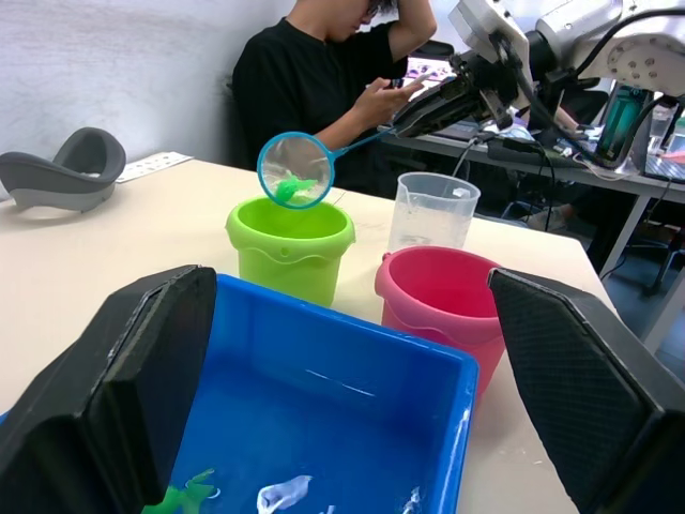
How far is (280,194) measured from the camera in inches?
16.37

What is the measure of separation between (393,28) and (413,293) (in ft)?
2.937

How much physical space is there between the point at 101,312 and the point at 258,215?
36.7 centimetres

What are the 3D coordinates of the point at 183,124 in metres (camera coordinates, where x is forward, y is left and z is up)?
(0.950, 0.347, 0.292)

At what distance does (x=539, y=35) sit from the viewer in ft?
1.191

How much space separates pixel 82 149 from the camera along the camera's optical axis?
674 mm

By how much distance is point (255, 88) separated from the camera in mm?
1013

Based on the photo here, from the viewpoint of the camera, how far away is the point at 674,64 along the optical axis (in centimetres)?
33.6

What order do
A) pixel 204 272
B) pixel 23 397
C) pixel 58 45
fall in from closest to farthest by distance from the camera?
pixel 23 397
pixel 204 272
pixel 58 45

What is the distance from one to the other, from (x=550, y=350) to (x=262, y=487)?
0.724ft

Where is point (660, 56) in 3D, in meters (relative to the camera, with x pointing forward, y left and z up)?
(0.337, -0.264, 0.161)

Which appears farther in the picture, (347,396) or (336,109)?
(336,109)

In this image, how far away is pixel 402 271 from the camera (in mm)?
359

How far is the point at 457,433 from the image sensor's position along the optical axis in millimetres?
210

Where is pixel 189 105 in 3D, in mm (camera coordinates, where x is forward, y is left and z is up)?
(959, 336, 339)

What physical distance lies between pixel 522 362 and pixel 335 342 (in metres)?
0.206

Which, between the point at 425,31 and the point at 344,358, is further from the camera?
the point at 425,31

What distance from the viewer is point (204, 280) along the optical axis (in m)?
0.093

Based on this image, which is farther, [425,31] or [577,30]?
[425,31]

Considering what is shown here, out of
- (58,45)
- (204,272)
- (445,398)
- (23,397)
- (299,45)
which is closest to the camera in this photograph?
(23,397)

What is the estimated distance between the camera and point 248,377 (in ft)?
1.045

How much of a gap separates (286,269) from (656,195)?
1247 mm

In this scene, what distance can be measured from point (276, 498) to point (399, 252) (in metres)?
0.204
